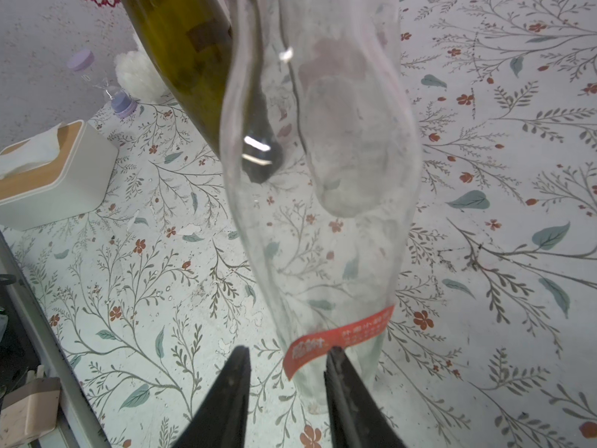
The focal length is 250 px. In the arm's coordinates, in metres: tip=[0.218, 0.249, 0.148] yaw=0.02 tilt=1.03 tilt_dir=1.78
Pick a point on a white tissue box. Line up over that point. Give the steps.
White tissue box: pixel (55, 192)
Spot straight below the gripper: (337, 373)
Offset right in the picture ≈ -0.358 m
Offset up in the picture ≈ 0.199 m
Picture right, in the arm's axes = (cos(yaw), sin(yaw)) = (cos(0.02), sin(0.02)) = (1.000, 0.020)
Picture up, in the arm's axes = (-sin(yaw), cos(yaw)) = (-0.020, 1.000)
Move = offset right × picture right + offset up × picture up = -0.358 × (1.000, 0.020) + 0.199 × (-0.020, 1.000) = (-0.362, 0.192) m
Target = tip + move = (0.218, 0.249) + (-0.362, 0.192) = (-0.144, 0.441) m
Distance to move = √((-0.362)² + 0.192²) = 0.410 m
Lined up already (within 0.02 m)? 0.410 ≥ 0.02, so no
